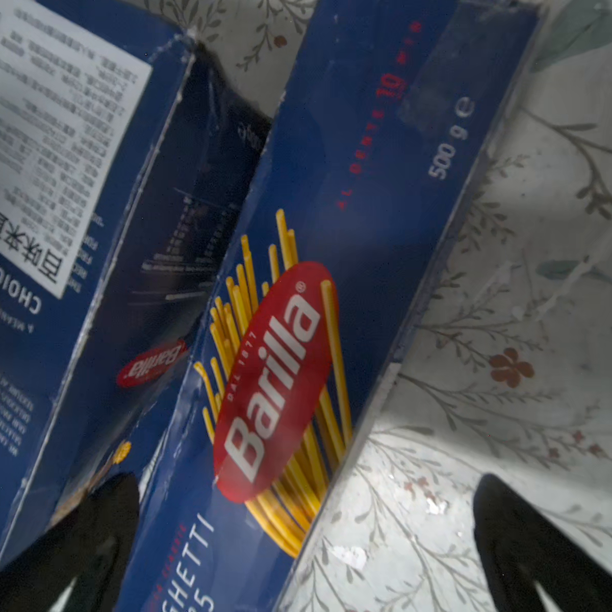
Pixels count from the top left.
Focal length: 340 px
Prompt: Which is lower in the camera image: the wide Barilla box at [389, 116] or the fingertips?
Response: the fingertips

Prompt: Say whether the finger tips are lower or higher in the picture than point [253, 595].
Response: higher

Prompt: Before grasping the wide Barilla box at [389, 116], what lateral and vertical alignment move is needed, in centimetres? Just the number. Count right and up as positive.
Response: (+2.7, +8.7)

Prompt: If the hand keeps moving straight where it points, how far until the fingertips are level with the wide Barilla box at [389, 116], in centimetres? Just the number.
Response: 5.4

